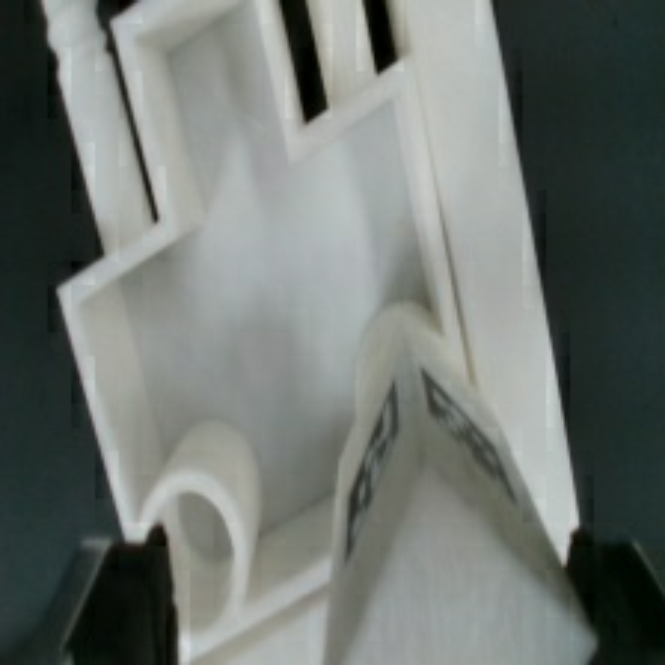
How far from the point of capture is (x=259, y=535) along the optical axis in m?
0.165

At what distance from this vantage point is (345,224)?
0.501ft

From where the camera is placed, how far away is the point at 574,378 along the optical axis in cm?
15.9

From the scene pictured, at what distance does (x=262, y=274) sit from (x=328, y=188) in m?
0.027

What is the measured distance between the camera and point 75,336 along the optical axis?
131 millimetres

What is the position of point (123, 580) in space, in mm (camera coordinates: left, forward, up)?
(34, 74, -22)

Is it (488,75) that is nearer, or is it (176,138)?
(488,75)

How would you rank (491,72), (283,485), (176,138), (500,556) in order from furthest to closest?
(283,485) > (176,138) > (491,72) > (500,556)

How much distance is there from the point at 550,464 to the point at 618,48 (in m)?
0.077

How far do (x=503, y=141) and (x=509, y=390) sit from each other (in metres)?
0.039

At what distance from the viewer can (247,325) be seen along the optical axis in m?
0.157

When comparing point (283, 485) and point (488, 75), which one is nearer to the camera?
point (488, 75)

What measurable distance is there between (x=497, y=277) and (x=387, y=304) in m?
0.039

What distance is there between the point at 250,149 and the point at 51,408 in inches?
3.38

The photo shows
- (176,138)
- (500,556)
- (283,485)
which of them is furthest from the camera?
(283,485)

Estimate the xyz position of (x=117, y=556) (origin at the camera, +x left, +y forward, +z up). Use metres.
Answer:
(0.035, 0.076, -0.021)

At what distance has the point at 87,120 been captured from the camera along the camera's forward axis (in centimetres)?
13.5

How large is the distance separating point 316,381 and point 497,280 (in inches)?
2.44

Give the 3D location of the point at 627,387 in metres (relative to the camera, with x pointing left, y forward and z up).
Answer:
(-0.099, 0.160, -0.011)

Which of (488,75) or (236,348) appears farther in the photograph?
(236,348)

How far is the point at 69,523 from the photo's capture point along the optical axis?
167mm

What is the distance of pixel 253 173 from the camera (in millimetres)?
151

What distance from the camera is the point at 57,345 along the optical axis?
0.159 meters
